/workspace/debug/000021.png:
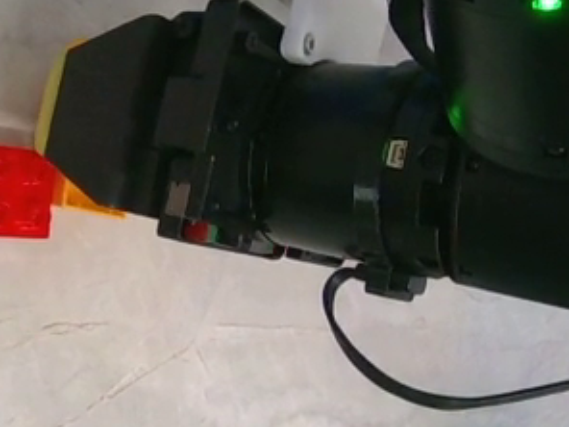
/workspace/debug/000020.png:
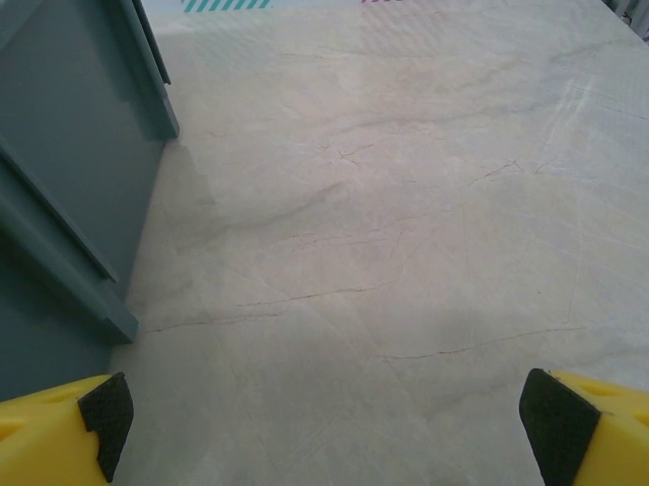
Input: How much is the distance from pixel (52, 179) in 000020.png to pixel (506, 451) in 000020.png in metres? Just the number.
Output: 0.179
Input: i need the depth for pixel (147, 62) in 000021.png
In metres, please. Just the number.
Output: 0.220
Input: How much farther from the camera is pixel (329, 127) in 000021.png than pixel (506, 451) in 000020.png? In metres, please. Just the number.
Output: 0.068
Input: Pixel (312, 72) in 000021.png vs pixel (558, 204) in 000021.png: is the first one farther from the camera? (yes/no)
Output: yes
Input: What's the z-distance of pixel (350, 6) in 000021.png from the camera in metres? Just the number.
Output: 0.233
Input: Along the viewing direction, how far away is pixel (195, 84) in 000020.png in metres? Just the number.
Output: 0.296
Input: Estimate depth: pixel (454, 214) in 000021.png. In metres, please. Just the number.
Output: 0.192
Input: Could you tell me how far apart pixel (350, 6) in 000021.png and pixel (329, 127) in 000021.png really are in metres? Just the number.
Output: 0.048
